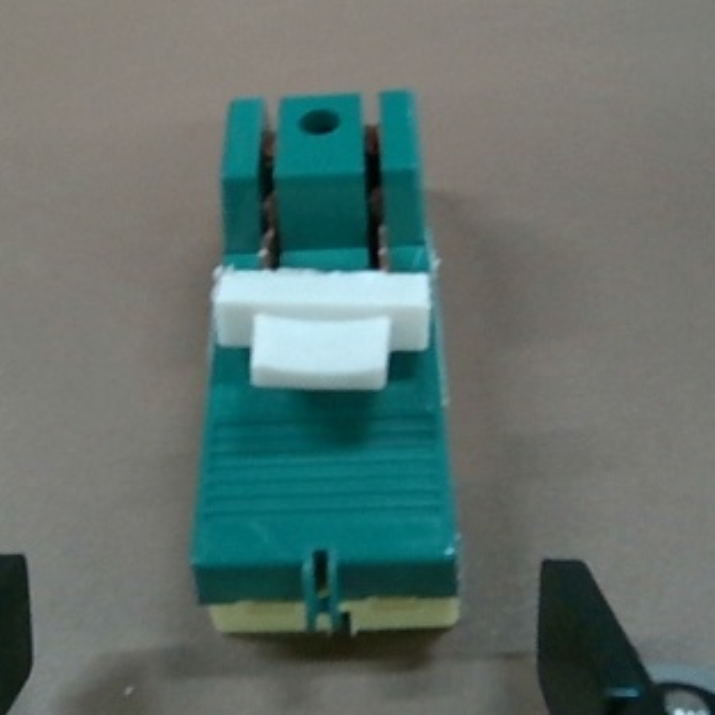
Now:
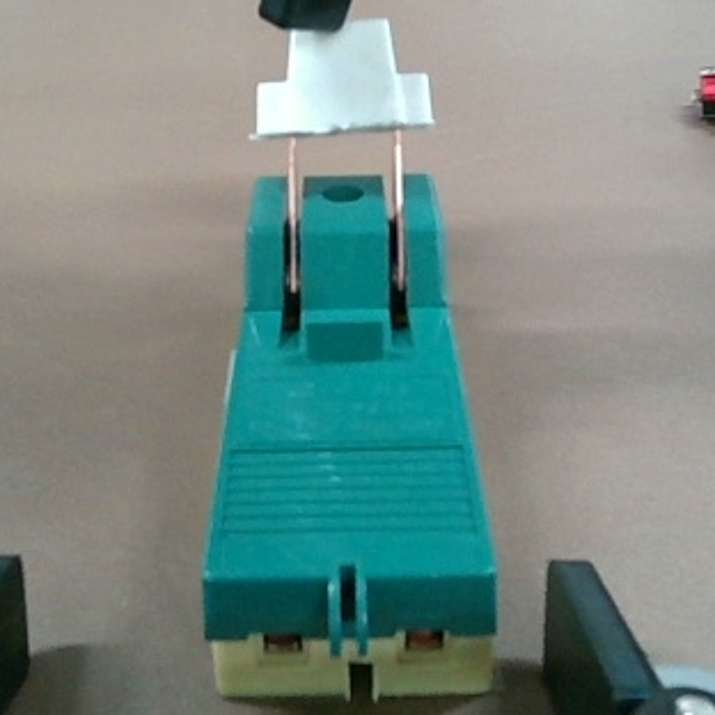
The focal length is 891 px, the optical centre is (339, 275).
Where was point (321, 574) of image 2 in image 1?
[297, 558]
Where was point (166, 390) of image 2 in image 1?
[159, 307]
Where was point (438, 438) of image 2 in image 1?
[411, 408]
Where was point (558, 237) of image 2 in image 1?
[556, 100]
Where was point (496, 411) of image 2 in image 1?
[480, 320]
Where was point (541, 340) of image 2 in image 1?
[531, 233]
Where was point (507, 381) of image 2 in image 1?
[493, 284]
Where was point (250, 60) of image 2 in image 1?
out of view
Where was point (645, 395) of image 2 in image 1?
[629, 296]
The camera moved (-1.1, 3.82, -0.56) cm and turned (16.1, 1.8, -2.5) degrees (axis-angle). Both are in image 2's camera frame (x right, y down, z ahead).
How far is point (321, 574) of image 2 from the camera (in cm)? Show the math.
In image 1: (297, 558)
Lens distortion: small
Without the rotation = (297, 558) rotated by (-16.1, -1.8, 2.5) degrees = (240, 868)
Shift in y = 868 - 574 = 294 px
Pixels from centre = 868 - 275 = 593 px
Depth = (focal length * move down - pixels from centre * move ahead) / shift = (891 * 3.82 - 593 * (-0.56)) / 294 = (3403.62 - (-332.08)) / 294 = 3735.7 / 294 = 12.7 cm
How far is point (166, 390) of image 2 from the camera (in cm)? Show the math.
In image 1: (159, 307)
Lens distortion: small
Without the rotation = (159, 307) rotated by (-16.1, -1.8, 2.5) degrees = (113, 559)
Shift in y = 559 - 390 = 169 px
Pixels from centre = 559 - 275 = 284 px
Depth = (focal length * move down - pixels from centre * move ahead) / shift = (891 * 3.82 - 284 * (-0.56)) / 169 = (3403.62 - (-159.04)) / 169 = 3562.66 / 169 = 21.1 cm
